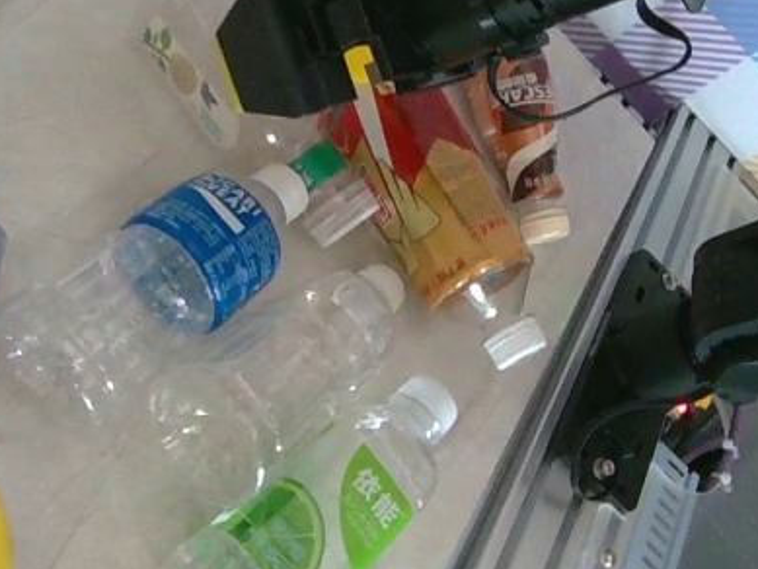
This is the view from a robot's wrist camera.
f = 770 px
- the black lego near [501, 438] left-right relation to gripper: No black lego visible.
- blue-label bottle (x, y): [201, 248]
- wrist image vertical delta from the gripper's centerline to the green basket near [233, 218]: Not in this picture.
